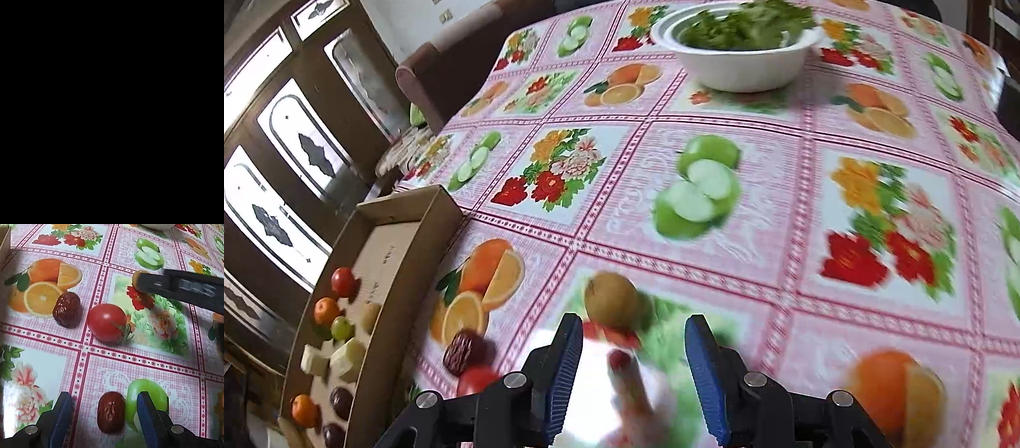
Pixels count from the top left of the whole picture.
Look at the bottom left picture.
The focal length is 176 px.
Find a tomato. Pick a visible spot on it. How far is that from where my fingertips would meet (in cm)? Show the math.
Where the fingertips would meet: at (103, 396), depth ≈ 13.1 cm
Tomato: at (106, 322), depth ≈ 13.3 cm
Forward = object depth - fingertip depth = 13.3 - 13.1 = 0.2 cm
Right of the fingertips ≈ 0.2 cm
Down from the fingertips ≈ -5.6 cm
Distance = √(forward² + right² + down²) = √(0.2² + 0.2² + (-5.6)²) = 5.6 cm
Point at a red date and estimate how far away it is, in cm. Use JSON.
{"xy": [110, 412], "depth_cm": 11.5}
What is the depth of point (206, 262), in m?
0.282
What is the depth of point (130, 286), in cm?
19.4
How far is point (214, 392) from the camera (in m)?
0.158
